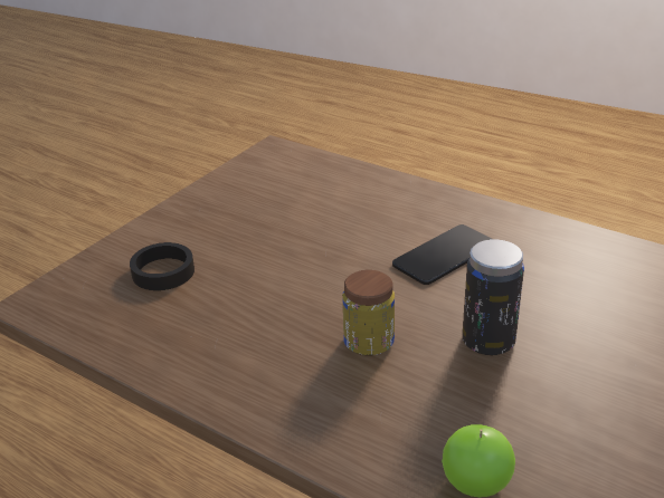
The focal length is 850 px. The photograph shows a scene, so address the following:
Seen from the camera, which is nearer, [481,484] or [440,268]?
[481,484]

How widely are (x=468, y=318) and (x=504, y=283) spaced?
0.261 feet

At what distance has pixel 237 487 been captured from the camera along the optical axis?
192.9 cm

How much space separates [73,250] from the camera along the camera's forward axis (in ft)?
9.17

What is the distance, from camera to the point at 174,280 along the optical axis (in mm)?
1248

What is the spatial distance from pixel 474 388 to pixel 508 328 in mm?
88

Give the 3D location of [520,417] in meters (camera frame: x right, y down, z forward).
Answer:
(0.224, 0.200, 1.008)

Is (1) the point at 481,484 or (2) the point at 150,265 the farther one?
(2) the point at 150,265

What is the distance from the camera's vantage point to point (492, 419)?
1.01 metres

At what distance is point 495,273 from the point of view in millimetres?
1029

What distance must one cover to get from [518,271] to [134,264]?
56.9cm

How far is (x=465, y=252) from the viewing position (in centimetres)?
129.1

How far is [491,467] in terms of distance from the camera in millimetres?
869

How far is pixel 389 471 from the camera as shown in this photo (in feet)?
3.09

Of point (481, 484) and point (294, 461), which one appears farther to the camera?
point (294, 461)

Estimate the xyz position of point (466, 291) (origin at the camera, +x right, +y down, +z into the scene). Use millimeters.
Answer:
(171, 55, 1076)

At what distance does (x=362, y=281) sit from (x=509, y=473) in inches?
12.36

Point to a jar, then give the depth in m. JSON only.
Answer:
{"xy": [492, 297], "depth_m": 1.046}

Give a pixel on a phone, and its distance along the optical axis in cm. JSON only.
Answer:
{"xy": [439, 255], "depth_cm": 128.8}
